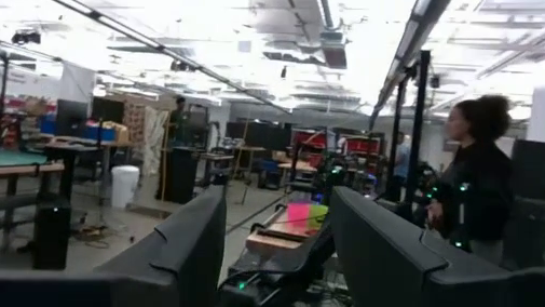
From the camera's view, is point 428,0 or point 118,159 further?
point 118,159

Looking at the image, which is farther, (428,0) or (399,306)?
(428,0)

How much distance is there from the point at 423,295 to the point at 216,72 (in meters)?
5.824

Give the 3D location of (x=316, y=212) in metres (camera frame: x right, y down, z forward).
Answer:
(0.282, 0.379, 2.301)

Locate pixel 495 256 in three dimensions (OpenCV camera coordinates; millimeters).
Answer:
(1128, 521, 1845)

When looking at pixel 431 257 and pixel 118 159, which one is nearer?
pixel 431 257

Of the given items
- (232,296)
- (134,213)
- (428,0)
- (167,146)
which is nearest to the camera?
(232,296)

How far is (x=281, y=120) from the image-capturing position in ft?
19.217

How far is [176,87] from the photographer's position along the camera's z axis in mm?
5810

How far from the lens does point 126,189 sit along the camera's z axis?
17.084 ft

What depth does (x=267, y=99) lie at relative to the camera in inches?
232.78

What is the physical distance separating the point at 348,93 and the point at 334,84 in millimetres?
270

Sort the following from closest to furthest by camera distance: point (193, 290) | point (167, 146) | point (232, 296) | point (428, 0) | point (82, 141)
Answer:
point (193, 290) → point (232, 296) → point (428, 0) → point (82, 141) → point (167, 146)

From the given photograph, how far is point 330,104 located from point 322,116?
0.238 meters

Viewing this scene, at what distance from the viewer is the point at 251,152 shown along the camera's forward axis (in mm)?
5907

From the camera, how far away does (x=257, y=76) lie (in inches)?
224.36

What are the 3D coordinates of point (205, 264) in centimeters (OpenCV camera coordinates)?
(-1.5, 2.4, 7.6)

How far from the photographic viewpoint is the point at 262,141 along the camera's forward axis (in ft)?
19.306

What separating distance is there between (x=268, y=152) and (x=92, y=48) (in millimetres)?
3277

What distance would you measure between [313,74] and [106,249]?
3880 mm

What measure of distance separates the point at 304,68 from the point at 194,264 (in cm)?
573.9

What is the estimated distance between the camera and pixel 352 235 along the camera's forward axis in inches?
3.55

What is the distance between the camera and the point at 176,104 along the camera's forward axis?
18.863 feet
